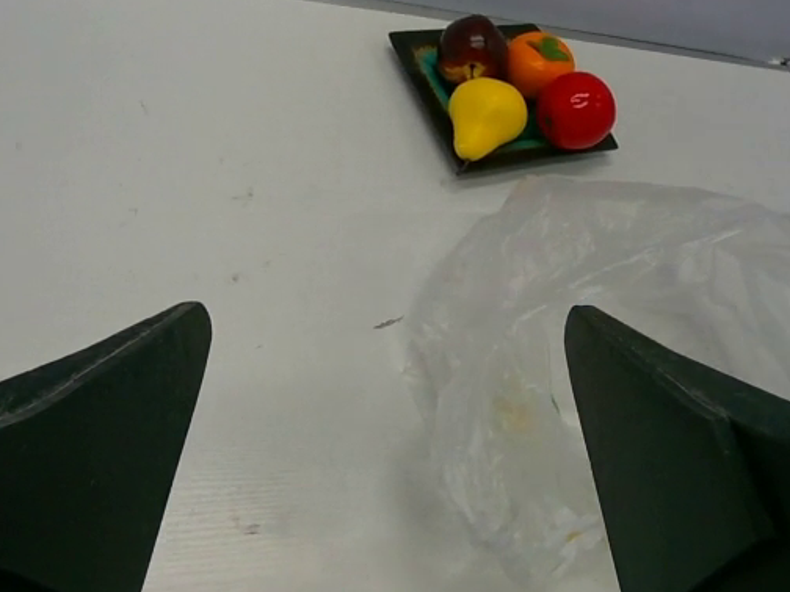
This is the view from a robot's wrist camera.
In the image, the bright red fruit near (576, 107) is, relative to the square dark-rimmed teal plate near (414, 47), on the right.
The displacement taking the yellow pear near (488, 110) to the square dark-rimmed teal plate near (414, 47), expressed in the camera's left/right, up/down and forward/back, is 7 cm to the left, 9 cm up and 8 cm forward.
